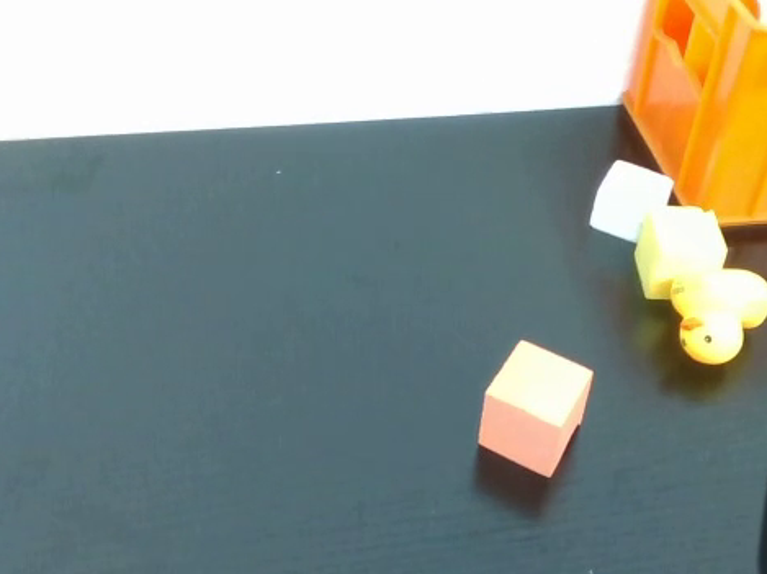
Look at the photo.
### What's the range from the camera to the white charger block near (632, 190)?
557 mm

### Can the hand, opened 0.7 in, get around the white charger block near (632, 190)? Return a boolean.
false

